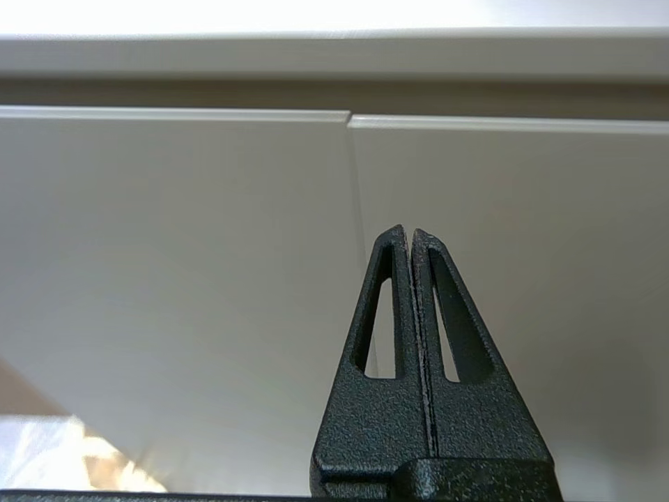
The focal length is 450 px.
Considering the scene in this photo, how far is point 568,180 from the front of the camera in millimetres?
254

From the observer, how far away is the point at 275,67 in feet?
0.808

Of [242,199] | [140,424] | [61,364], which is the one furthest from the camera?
[140,424]

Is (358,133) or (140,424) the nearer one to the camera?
(358,133)

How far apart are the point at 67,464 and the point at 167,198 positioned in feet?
3.011

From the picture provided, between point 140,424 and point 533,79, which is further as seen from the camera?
point 140,424

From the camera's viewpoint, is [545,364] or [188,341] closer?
[545,364]

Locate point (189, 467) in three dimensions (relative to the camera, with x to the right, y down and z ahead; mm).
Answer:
(-244, 368, 783)

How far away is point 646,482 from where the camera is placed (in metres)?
0.518

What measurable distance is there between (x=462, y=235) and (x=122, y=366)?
436mm

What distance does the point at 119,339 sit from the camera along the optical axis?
0.497 m

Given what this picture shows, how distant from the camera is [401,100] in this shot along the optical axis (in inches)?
10.00

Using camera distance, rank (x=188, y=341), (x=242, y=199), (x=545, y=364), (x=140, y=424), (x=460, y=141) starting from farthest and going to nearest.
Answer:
(x=140, y=424), (x=188, y=341), (x=545, y=364), (x=242, y=199), (x=460, y=141)

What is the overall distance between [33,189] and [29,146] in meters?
0.042

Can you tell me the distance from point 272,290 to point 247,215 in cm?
8.1

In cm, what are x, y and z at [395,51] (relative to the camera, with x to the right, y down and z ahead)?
(3.1, -10.0, 22.7)

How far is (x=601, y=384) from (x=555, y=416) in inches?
2.96

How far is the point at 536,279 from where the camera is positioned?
1.032 feet

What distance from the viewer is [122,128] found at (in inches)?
11.65

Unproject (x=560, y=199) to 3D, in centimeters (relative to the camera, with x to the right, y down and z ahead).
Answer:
(13.7, -3.1, 26.5)

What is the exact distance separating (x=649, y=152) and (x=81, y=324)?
1.708 feet

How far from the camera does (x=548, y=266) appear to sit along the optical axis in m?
0.303

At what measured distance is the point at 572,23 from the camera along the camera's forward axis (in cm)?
20.6
